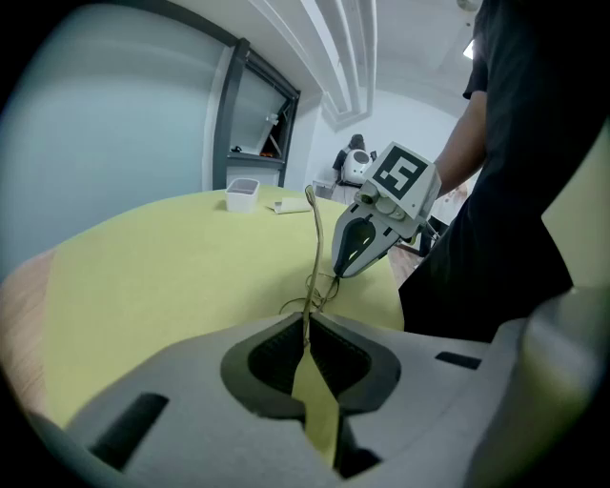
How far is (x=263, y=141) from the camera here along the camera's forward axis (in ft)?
4.74

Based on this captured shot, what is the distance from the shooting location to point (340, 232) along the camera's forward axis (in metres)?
0.23

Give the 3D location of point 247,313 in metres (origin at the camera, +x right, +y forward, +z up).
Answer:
(-0.068, 0.157, -0.085)

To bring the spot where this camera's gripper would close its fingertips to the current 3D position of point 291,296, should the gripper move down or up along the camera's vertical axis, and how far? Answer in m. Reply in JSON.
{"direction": "down", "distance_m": 0.022}

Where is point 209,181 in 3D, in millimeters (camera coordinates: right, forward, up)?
(-667, 864, 433)

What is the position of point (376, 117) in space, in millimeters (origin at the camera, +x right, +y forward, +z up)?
(1125, 1683, 1958)

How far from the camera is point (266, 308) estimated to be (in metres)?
0.17

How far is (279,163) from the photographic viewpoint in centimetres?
147.8

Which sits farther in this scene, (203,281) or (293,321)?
(203,281)

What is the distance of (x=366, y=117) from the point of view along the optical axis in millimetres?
1739

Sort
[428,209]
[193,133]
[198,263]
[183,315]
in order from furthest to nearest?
[193,133]
[198,263]
[428,209]
[183,315]

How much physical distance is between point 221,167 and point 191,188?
250mm

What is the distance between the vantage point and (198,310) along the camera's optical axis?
0.14 meters

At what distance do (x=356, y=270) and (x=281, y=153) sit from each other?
1.70 metres

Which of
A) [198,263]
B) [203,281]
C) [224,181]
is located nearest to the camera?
[203,281]

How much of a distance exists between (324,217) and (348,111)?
2438 millimetres

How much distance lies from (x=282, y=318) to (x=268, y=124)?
6.103 ft

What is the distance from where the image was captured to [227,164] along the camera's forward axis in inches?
35.69

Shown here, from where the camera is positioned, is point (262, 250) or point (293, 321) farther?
point (262, 250)

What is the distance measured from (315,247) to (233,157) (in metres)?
1.03

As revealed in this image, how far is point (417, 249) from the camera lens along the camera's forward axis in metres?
2.30

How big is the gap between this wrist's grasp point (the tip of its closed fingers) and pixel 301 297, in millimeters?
90

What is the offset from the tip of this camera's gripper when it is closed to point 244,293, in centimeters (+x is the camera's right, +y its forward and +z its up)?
(-8.8, 7.1, -1.5)

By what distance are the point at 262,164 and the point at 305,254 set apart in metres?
1.31

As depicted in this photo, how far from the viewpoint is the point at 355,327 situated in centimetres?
8.3

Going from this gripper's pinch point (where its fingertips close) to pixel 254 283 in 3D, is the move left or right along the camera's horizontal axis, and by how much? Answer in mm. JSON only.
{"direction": "left", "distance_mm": 80}

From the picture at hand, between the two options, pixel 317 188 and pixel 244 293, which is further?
pixel 317 188
